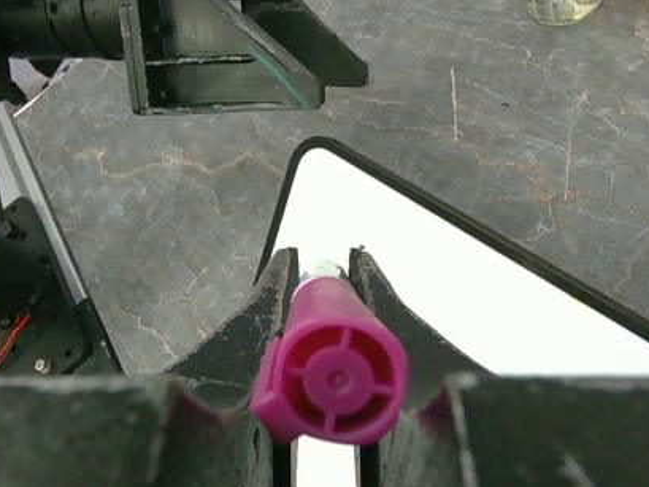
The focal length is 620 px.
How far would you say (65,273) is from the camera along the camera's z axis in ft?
1.707

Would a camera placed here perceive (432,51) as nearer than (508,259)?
No

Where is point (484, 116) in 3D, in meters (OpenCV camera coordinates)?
(0.115, -0.091, 0.436)

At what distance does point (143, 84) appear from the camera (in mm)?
283

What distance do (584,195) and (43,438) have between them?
39.4cm

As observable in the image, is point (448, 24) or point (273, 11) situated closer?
point (273, 11)

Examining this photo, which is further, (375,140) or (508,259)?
(375,140)

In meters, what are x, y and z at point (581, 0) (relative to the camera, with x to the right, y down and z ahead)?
(0.181, -0.170, 0.418)

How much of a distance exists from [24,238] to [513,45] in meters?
0.439

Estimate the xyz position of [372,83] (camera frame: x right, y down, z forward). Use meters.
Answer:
(0.038, -0.129, 0.489)

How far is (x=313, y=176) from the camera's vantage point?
295mm

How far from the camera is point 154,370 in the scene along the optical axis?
448 millimetres

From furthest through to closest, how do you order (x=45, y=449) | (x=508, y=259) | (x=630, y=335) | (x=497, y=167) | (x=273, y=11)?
(x=497, y=167) > (x=273, y=11) > (x=508, y=259) > (x=630, y=335) > (x=45, y=449)

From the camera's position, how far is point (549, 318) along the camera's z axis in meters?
0.234

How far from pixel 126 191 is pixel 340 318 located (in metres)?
0.503

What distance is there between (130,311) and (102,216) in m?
0.104

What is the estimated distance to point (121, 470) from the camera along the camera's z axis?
33mm

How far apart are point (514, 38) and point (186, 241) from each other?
0.973 feet

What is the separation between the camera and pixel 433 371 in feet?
0.280

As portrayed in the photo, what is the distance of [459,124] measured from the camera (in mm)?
441

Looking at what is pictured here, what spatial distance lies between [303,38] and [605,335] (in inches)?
8.60

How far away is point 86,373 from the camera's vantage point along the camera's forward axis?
46.7 centimetres

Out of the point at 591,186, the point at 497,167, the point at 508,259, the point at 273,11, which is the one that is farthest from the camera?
the point at 497,167
